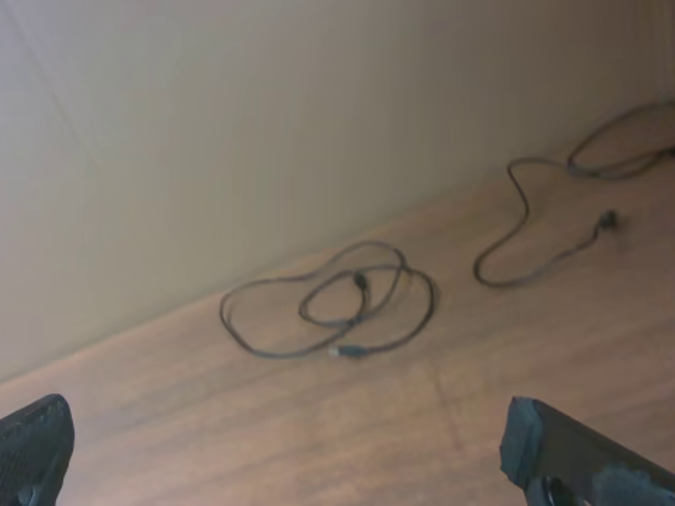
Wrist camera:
What depth would a depth sensor at the camera report for point <173, 367>?
A) 513 mm
B) 794 mm

A

Find the depth of point <518, 276>.
A) 1631 mm
B) 839 mm
C) 432 mm
D) 3169 mm

C

Would you say point <554, 353> or point <639, 44> is farther from the camera?
A) point <639, 44>
B) point <554, 353>

A

Guess how far point <588, 443> is from the lens.
A) 76 mm
B) 43 mm

A

For this image, is point <446, 159> less than 330 mm away from the camera?
A) No
B) Yes

A

Estimate the distance between the camera and point <523, 200>.
A) 1252 mm
B) 827 mm
C) 1894 mm
D) 547 mm

D

In three-dimensional space, how far apart are point <518, 276> and point <446, 159>?
A) 248 mm
B) 161 mm

A

